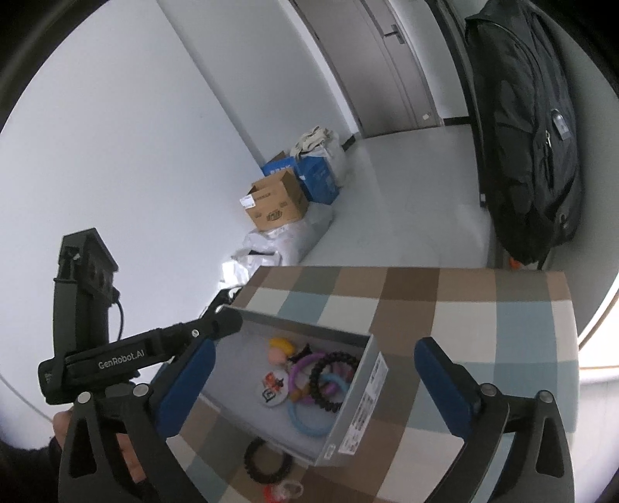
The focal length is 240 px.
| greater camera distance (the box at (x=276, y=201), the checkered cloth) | the box |
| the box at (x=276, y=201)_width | 290 millimeters |
